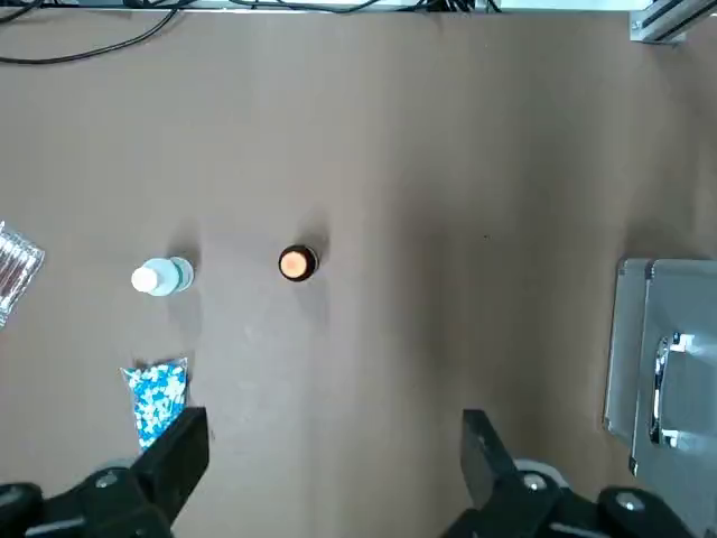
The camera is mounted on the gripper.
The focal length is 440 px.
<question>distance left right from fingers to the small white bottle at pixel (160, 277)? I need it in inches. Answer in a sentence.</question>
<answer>Relative to the jaws, the side-to-side position of the small white bottle at pixel (160, 277) is 9 inches left.</answer>
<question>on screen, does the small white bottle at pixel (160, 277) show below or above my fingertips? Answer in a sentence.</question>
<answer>In the image, the small white bottle at pixel (160, 277) is above the fingertips.</answer>
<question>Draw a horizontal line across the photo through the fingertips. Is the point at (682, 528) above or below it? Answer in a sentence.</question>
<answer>In the photo, the point at (682, 528) is below the fingertips.</answer>
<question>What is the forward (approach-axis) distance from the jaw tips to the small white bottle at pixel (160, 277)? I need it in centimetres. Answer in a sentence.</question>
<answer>Projected onto the approach axis, the distance from the fingertips to the small white bottle at pixel (160, 277) comes to 35 centimetres.</answer>
